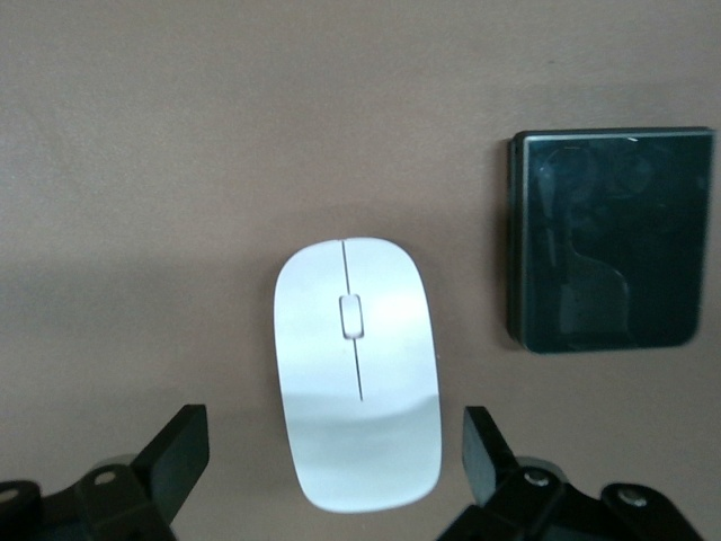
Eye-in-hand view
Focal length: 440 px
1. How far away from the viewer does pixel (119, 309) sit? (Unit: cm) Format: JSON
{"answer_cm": 16.9}
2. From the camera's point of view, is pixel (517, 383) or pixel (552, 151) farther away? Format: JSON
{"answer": "pixel (517, 383)"}
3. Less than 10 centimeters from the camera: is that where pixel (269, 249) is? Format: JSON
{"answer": false}
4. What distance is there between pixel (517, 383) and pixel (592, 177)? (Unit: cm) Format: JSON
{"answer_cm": 8.6}
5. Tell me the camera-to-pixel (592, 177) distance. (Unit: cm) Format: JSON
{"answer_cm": 15.8}
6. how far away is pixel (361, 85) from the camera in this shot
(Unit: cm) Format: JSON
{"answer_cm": 16.1}
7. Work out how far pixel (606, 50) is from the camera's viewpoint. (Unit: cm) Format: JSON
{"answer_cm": 16.3}
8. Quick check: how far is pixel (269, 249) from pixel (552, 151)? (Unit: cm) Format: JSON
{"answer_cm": 11.0}
